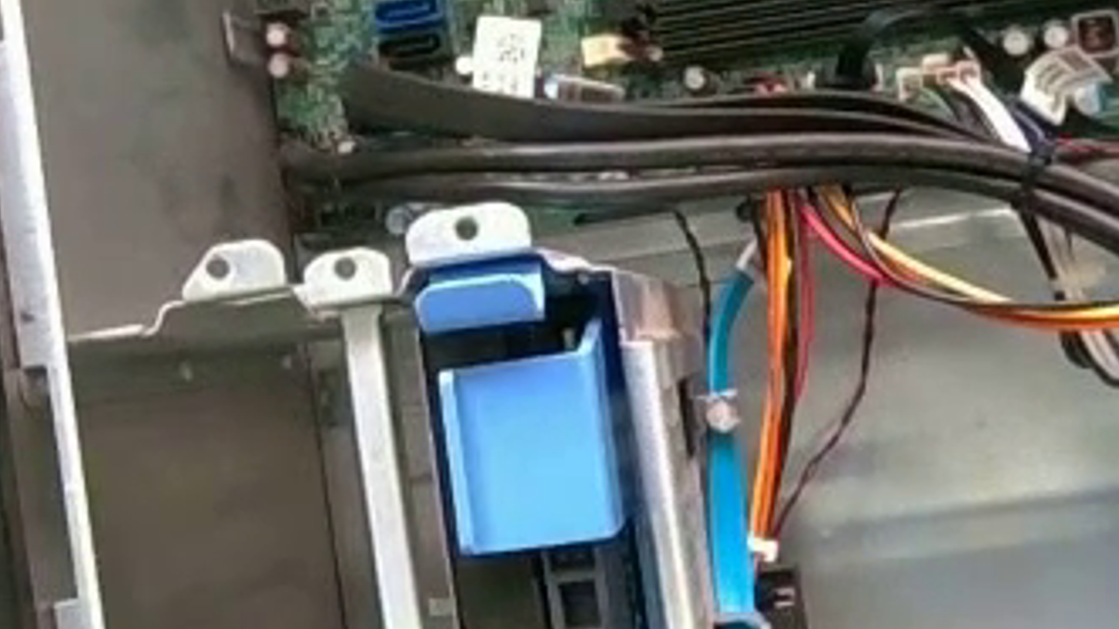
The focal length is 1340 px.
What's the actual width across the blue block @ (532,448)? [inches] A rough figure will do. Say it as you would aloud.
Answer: one inch
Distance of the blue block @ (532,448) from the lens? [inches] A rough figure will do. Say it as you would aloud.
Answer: seven inches
